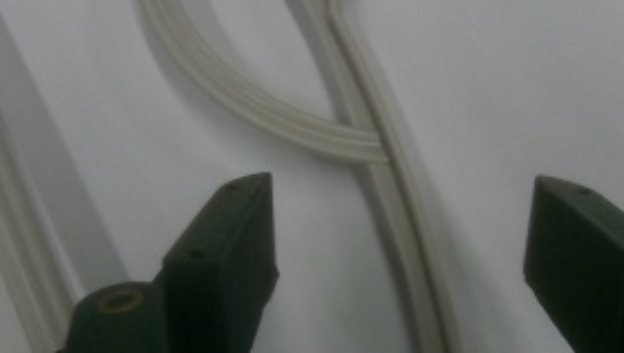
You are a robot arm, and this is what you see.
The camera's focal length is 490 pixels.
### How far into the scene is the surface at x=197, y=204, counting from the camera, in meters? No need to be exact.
0.13 meters

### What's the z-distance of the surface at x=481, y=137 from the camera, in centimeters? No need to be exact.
13 centimeters

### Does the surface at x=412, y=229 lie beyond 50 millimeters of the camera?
Yes

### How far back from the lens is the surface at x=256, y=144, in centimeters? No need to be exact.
13 centimeters

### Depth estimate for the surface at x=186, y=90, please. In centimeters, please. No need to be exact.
14 centimeters

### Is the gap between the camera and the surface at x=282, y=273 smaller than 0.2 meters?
Yes

